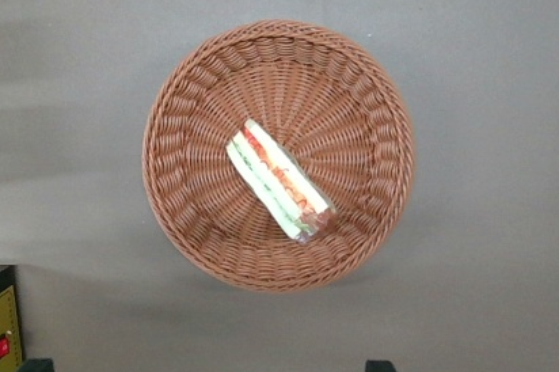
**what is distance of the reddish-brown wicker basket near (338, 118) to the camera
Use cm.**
59.6cm

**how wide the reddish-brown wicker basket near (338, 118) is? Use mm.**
290mm

